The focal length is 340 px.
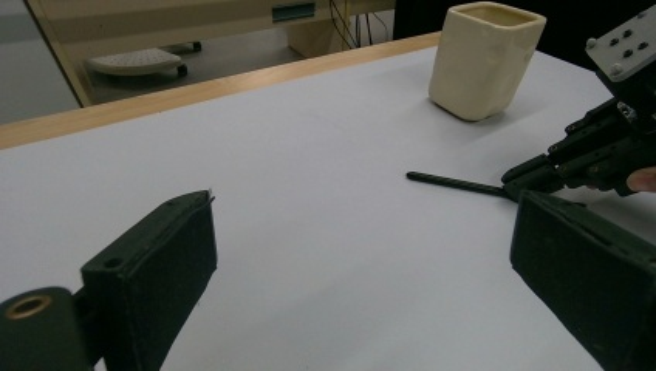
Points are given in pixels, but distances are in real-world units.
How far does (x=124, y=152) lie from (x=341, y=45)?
5.062 feet

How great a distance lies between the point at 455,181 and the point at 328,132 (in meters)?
0.14

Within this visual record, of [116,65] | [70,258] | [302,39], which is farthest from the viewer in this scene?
[302,39]

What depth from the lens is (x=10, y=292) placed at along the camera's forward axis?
215 millimetres

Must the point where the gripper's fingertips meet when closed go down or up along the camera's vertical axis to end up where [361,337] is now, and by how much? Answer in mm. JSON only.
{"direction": "down", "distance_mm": 85}

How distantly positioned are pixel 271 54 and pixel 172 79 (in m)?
0.59

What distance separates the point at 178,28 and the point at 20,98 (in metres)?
0.57

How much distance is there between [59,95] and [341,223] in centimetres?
136.5

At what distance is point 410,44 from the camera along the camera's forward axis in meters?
0.63

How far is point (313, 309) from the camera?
0.21 m

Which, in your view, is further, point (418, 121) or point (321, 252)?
point (418, 121)

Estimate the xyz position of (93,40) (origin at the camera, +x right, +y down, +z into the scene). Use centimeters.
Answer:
(-81.0, -49.9, 114.8)

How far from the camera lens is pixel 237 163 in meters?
0.32

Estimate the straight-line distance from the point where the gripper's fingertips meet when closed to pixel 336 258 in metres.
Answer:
0.14

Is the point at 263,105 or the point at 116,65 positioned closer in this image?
the point at 263,105

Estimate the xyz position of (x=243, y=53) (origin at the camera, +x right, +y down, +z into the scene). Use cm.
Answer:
(-51.3, -79.9, 202.0)

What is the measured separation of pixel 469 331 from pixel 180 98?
1.391 ft

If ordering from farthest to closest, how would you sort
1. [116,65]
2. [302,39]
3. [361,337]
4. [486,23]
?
[302,39]
[116,65]
[486,23]
[361,337]

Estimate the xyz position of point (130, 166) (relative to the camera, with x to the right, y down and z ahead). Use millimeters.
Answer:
(-185, -18, 312)

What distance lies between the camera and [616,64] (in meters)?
0.22

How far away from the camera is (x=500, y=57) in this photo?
1.090 ft

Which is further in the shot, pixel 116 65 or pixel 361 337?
pixel 116 65

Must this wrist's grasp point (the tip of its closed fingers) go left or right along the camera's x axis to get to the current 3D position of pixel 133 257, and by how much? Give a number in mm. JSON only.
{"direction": "left", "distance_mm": 46}

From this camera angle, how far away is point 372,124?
380mm

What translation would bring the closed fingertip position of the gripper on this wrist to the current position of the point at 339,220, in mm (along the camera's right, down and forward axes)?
(-1, 21, 159)

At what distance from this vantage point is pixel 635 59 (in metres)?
0.21

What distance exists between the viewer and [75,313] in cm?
5.6
